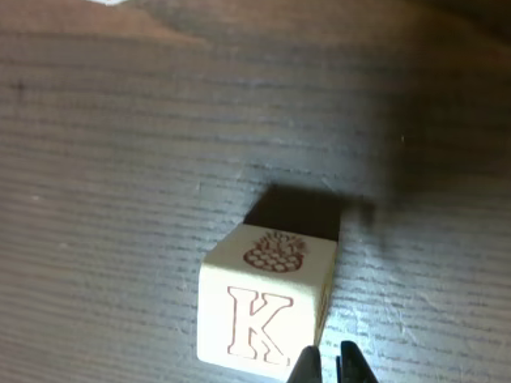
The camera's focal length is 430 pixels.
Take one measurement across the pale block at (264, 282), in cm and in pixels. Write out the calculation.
True size ~ 3.9 cm
Edge pixels: (248, 370), (275, 230)
Apparent size = sqrt((275 - 248)**2 + (370 - 230)**2) = 143 px
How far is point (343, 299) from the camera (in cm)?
13.2
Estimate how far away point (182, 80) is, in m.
0.120
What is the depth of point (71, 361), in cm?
16.1
